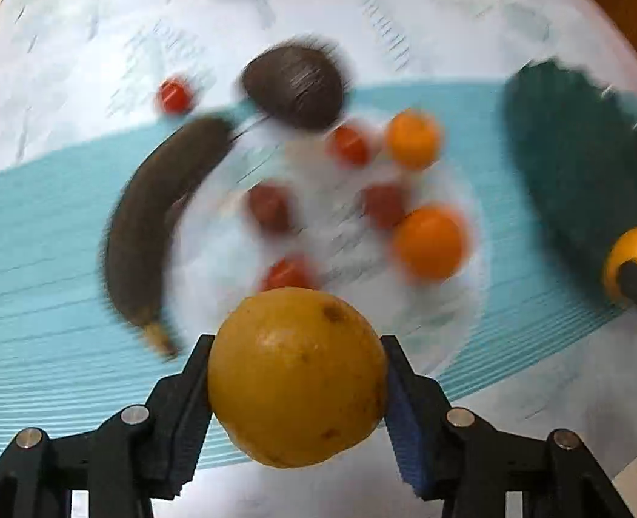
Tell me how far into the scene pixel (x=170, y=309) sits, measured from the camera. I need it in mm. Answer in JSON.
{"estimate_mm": 208}
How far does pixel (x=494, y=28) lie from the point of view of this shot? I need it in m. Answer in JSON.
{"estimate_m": 0.320}
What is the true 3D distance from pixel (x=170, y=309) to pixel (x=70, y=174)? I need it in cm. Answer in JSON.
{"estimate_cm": 13.0}
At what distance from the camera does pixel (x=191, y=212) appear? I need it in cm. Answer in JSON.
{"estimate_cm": 22.6}
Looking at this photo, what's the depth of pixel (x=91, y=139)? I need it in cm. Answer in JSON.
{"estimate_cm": 23.2}
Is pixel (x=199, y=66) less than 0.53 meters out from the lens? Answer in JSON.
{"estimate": true}
